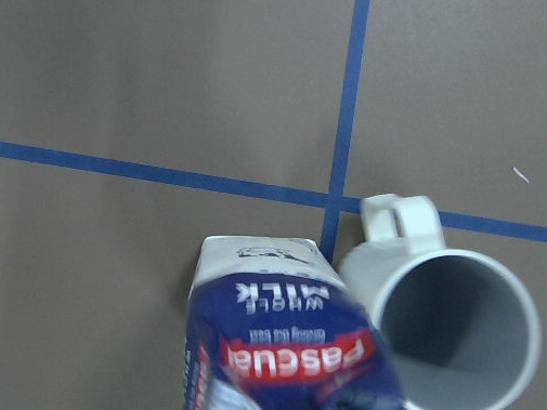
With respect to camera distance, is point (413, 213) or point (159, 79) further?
point (159, 79)

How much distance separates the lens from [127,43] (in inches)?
12.75

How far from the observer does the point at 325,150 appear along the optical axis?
0.339 metres

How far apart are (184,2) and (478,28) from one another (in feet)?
0.649

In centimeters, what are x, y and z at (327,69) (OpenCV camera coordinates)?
(3.6, -9.1, 33.6)

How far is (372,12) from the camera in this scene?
33.7cm

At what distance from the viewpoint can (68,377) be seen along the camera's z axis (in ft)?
1.086

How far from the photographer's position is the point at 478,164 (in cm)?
34.9

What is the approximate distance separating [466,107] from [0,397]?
0.366 meters

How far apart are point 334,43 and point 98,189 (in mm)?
185

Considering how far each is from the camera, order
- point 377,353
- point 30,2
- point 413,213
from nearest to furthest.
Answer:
point 377,353, point 413,213, point 30,2

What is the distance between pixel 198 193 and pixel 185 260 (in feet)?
0.150

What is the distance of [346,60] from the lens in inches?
13.26

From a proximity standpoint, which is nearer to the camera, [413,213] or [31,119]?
[413,213]

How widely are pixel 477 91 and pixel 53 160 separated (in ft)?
0.940

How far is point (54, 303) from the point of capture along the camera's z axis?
1.076 feet

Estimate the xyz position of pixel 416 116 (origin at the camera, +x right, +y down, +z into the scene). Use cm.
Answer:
(9.6, -6.0, 34.3)

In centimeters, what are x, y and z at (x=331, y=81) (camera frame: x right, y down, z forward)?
(3.9, -8.3, 33.7)

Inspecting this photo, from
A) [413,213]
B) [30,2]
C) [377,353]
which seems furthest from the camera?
[30,2]

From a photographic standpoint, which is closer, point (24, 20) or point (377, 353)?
point (377, 353)

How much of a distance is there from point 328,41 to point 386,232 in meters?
0.132

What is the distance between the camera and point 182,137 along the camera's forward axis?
1.084 feet

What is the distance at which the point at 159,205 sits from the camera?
1.086ft
